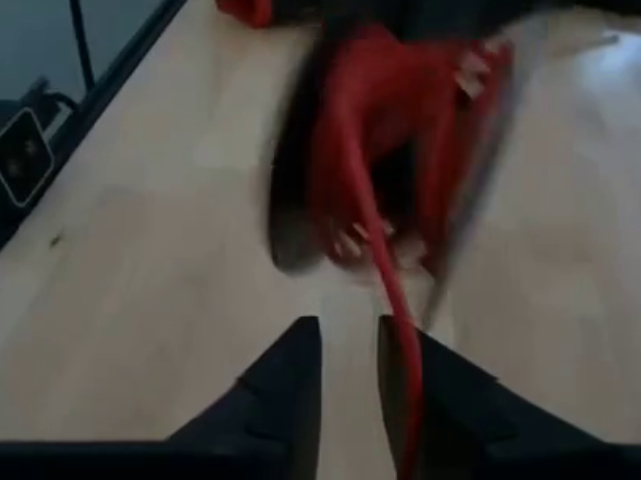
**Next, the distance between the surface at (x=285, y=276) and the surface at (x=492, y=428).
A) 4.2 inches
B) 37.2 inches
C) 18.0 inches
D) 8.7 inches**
D

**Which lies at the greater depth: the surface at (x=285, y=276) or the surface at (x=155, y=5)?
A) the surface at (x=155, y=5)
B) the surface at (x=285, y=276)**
A

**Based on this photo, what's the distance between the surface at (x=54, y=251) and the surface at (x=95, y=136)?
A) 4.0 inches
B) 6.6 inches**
A

